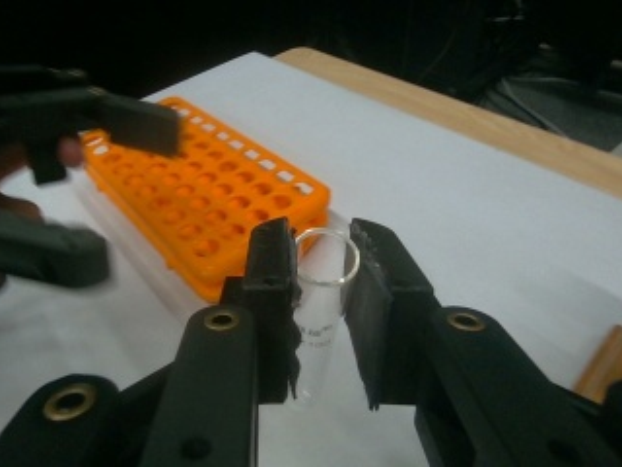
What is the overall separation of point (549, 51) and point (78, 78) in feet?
7.27

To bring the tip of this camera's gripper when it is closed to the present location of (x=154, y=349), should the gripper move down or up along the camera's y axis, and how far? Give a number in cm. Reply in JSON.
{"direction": "down", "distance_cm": 7.4}

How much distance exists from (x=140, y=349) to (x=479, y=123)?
1.444ft

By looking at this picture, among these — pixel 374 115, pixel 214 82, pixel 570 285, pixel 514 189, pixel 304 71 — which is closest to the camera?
pixel 570 285

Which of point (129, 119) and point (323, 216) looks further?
point (323, 216)

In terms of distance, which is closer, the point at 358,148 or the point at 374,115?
the point at 358,148

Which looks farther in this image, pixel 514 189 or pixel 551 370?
pixel 514 189

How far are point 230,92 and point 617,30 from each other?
1.39 m

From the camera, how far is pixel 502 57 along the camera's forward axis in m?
1.75

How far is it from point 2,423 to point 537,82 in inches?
81.12

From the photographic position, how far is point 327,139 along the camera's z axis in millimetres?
465

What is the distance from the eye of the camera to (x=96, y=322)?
303 mm

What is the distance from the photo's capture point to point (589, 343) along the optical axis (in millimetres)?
284

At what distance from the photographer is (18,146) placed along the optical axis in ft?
0.62

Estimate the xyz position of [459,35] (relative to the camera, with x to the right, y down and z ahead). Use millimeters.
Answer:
(499, -667, 1462)

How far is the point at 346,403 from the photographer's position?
0.850 ft

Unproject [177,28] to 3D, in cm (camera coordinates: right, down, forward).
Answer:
(-39.0, -60.1, 120.3)

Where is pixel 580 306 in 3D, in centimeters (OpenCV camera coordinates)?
(18.4, 5.0, 30.4)

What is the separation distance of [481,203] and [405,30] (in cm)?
131.0

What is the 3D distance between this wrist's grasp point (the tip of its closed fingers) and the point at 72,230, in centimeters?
8.4

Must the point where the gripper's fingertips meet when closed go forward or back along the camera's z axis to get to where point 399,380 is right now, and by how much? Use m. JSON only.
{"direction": "back", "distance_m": 0.033}

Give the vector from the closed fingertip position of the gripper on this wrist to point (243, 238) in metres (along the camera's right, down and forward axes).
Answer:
(-0.047, -0.003, 0.182)

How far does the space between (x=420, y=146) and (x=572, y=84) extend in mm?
1710

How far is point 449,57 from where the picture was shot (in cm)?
151.1

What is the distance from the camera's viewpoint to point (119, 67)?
1.09m

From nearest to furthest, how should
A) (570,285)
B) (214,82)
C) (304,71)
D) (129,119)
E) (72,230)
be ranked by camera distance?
(72,230) < (129,119) < (570,285) < (214,82) < (304,71)

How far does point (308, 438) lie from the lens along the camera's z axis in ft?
0.80
